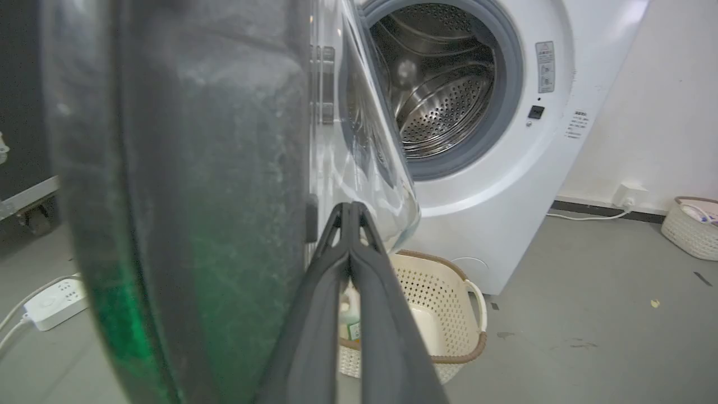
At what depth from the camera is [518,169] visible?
527mm

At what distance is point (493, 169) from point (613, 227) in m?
0.947

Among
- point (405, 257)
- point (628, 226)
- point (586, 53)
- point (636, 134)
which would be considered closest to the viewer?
point (586, 53)

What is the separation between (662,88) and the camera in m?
0.869

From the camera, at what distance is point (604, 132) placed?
96.3 cm

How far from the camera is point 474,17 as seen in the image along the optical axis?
44.3 centimetres

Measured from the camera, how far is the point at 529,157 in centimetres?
51.4

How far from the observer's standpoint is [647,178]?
3.395ft

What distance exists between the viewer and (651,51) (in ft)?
2.686

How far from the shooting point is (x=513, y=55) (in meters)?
0.436

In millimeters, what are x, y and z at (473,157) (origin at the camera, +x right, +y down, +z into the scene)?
(223, -104, 535)

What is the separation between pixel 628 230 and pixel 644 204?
0.485ft

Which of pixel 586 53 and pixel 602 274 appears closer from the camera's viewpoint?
pixel 586 53

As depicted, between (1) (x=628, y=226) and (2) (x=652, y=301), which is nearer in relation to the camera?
(2) (x=652, y=301)

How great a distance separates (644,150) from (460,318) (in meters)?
1.064

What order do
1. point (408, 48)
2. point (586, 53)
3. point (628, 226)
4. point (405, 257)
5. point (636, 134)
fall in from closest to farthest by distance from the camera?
point (586, 53)
point (405, 257)
point (408, 48)
point (636, 134)
point (628, 226)

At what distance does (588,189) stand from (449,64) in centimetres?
80.2

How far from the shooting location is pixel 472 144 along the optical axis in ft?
1.729

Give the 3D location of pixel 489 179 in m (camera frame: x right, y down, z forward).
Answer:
(0.262, -0.064, 0.549)

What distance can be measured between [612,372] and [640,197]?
2.735 feet

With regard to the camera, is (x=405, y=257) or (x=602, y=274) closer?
(x=405, y=257)

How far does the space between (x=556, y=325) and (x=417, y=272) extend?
1.310 feet

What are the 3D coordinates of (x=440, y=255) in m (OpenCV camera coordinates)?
(0.187, 0.102, 0.635)
